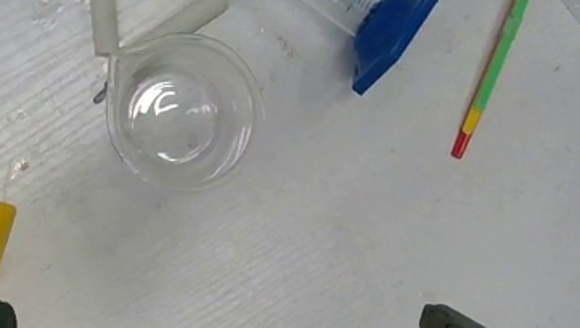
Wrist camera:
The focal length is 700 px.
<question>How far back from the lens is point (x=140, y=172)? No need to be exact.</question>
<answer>0.32 m.</answer>
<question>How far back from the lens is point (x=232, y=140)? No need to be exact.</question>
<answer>0.33 m.</answer>
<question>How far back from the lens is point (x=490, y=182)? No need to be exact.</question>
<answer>0.36 m.</answer>
